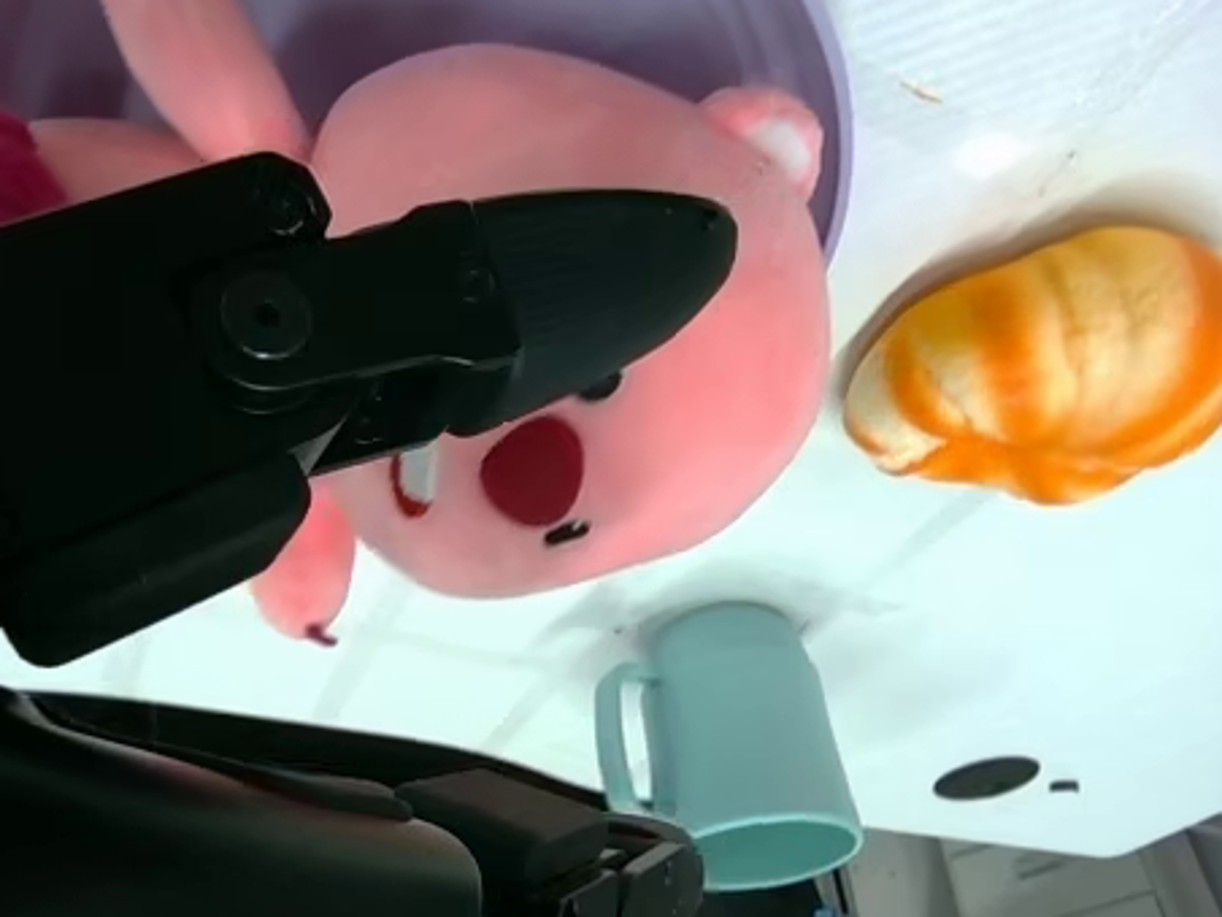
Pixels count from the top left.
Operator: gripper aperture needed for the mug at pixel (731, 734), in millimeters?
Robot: Roughly 90 millimeters.
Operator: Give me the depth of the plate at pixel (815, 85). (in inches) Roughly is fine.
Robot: Roughly 9 inches.
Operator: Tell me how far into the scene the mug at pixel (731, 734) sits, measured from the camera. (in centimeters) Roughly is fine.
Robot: Roughly 40 centimeters.
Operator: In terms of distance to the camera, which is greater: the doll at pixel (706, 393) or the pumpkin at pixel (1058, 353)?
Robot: The pumpkin.
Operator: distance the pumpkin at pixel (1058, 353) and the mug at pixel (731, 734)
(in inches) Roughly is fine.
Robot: Roughly 7 inches.
